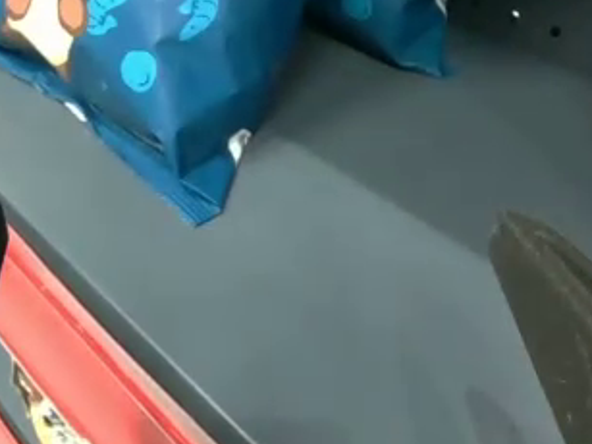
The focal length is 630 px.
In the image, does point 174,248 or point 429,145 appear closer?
point 174,248

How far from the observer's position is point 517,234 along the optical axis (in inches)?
4.70

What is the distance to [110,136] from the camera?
290 mm

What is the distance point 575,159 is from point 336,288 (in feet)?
0.49

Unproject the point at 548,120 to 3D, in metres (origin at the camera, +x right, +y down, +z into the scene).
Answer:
(0.128, -0.051, 0.347)

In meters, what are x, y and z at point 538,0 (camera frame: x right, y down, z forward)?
(0.136, -0.125, 0.385)

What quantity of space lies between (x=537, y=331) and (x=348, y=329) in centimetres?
12.2

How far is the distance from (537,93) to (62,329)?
0.28 metres

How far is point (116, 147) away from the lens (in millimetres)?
287

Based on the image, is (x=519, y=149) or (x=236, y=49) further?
(x=519, y=149)

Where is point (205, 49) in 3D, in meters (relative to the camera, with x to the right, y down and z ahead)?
(-0.037, -0.069, 0.254)

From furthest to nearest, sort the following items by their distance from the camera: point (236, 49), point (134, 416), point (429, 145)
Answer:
point (429, 145)
point (236, 49)
point (134, 416)

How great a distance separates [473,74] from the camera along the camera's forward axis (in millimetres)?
374

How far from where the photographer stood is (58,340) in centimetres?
24.5

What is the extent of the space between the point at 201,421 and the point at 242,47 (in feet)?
0.49

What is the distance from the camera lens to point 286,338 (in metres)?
0.23

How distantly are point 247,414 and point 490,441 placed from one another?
0.252 feet

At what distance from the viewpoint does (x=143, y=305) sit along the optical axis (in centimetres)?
23.0

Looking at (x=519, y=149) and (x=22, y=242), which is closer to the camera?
(x=22, y=242)

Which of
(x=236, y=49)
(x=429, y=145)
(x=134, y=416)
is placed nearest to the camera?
(x=134, y=416)

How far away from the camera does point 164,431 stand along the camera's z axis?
0.20 meters

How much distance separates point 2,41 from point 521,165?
26.3cm

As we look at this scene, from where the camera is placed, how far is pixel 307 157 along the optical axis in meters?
0.30
